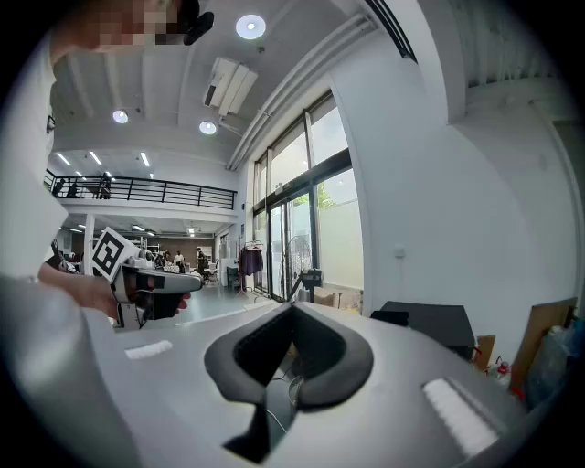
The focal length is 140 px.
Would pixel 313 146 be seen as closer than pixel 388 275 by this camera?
No

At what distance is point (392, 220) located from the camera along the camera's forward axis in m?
1.153

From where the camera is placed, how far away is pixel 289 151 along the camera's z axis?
3.122 meters

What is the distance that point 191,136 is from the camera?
3892 mm

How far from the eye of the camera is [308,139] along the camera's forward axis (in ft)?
8.141

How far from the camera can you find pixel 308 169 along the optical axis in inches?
95.72

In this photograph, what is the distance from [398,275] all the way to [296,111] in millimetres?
3762

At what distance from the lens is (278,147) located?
3.577 metres

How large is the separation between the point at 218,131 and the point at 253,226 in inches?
142.48

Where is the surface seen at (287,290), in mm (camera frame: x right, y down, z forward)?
(-36, 1179, 2847)

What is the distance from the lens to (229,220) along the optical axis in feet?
15.631

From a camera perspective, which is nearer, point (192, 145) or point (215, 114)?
point (215, 114)

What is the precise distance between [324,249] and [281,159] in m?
2.622

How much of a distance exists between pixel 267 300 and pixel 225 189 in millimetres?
4125

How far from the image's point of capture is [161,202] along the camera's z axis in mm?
3492

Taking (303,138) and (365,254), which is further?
(303,138)

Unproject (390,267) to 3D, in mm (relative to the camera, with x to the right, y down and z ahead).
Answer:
(977, 312, 1148)

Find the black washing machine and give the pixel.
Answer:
(430, 320)
